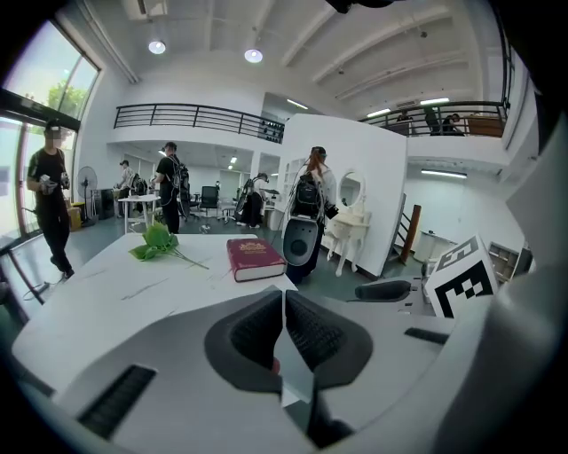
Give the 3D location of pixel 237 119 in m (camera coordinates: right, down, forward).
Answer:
(-1.490, -3.450, 3.661)

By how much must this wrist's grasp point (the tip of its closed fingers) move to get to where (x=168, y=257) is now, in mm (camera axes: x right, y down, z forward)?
(-415, 69, 276)

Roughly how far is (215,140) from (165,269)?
4.562 metres

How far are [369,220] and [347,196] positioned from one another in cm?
61.7

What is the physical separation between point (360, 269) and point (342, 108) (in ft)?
21.712

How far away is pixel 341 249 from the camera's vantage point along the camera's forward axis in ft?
7.395

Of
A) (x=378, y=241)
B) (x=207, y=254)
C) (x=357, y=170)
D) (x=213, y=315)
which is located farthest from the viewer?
(x=357, y=170)

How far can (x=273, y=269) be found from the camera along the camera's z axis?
0.397 m

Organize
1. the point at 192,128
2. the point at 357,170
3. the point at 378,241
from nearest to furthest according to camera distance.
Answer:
1. the point at 378,241
2. the point at 357,170
3. the point at 192,128

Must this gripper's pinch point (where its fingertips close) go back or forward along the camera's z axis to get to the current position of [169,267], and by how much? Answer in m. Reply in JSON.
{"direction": "forward", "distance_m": 0.231}

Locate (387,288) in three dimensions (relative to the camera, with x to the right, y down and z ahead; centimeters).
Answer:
(17.2, 10.7, 17.4)

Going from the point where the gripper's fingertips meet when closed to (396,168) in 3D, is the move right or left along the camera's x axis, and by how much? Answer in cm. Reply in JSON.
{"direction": "right", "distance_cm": 155.8}

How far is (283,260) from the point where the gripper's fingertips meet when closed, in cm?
32.2

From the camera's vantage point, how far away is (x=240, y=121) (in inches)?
145.38

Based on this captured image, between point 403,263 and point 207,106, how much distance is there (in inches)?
266.92

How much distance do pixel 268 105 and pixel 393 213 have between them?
552.6cm

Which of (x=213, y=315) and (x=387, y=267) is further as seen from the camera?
(x=387, y=267)

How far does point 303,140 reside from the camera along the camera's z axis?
3195 millimetres

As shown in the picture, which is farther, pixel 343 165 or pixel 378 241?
pixel 343 165

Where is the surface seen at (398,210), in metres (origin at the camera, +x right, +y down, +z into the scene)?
(1.583, -0.175, 1.491)

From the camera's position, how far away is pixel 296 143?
3.435m

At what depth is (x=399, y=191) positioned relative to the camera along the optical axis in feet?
4.729

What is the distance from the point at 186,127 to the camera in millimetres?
3041

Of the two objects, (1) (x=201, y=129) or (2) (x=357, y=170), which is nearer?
(2) (x=357, y=170)

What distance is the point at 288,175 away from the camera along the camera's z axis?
3585 mm

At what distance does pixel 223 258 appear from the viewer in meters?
0.463

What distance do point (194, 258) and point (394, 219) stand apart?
2149mm
